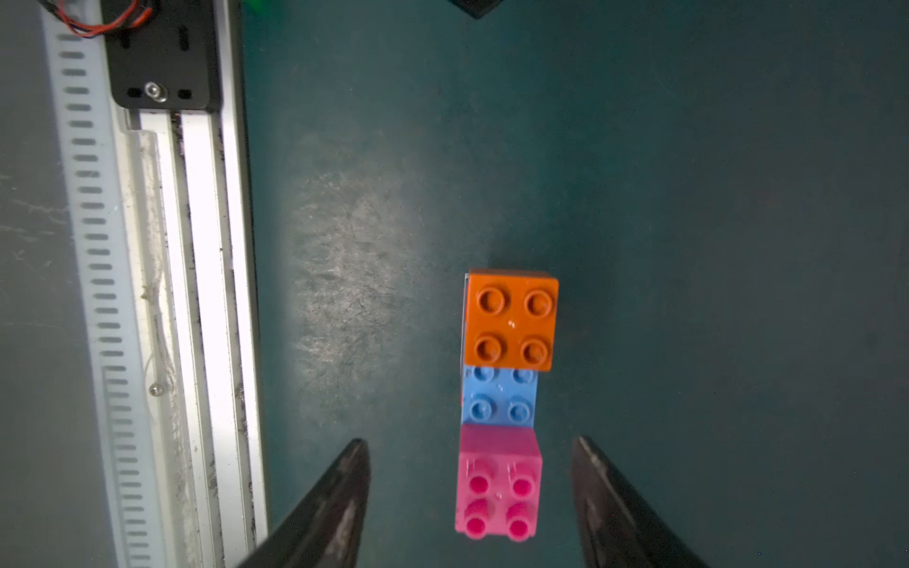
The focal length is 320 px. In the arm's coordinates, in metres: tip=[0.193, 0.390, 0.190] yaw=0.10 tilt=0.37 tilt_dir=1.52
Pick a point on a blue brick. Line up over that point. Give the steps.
Blue brick: pixel (500, 398)
Where the gripper would land: (454, 401)
Offset right in the image ≈ 0.019 m
Offset up in the image ≈ 0.000 m
Image right, in the arm's axes = (cos(yaw), sin(yaw)) = (cos(0.10), sin(0.10)) = (0.995, 0.100)
Image up, in the arm's axes = (-sin(yaw), cos(yaw)) = (-0.100, 0.995)
Move = offset right × image right + offset up × image up = 0.019 × (0.995, 0.100) + 0.000 × (-0.100, 0.995) = (0.019, 0.002) m
New position = tip + move = (0.193, 0.390) + (0.019, 0.002) = (0.212, 0.392) m
Length of the move = √(0.019² + 0.002²) = 0.019 m
Lined up before the move (within 0.02 m)? 0.019 < 0.02, so yes
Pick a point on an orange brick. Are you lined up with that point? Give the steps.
Orange brick: pixel (512, 319)
Where the gripper would land: (454, 401)
Offset right in the image ≈ 0.020 m
Offset up in the image ≈ 0.036 m
Image right, in the arm's axes = (cos(yaw), sin(yaw)) = (cos(0.10), sin(0.10)) = (0.995, 0.100)
Image up, in the arm's axes = (-sin(yaw), cos(yaw)) = (-0.100, 0.995)
Move = offset right × image right + offset up × image up = 0.020 × (0.995, 0.100) + 0.036 × (-0.100, 0.995) = (0.016, 0.038) m
New position = tip + move = (0.193, 0.390) + (0.016, 0.038) = (0.209, 0.428) m
Length of the move = √(0.016² + 0.038²) = 0.041 m
Lined up (within 0.02 m)? 0.041 ≥ 0.02, so no
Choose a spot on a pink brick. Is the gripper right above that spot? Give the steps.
Pink brick: pixel (496, 487)
Where the gripper would land: (454, 401)
Offset right in the image ≈ 0.016 m
Offset up in the image ≈ -0.026 m
Image right, in the arm's axes = (cos(yaw), sin(yaw)) = (cos(0.10), sin(0.10)) = (0.995, 0.100)
Image up, in the arm's axes = (-sin(yaw), cos(yaw)) = (-0.100, 0.995)
Move = offset right × image right + offset up × image up = 0.016 × (0.995, 0.100) + (-0.026) × (-0.100, 0.995) = (0.019, -0.024) m
New position = tip + move = (0.193, 0.390) + (0.019, -0.024) = (0.212, 0.366) m
Length of the move = √(0.019² + (-0.024)²) = 0.031 m
Lined up (within 0.02 m)? 0.031 ≥ 0.02, so no
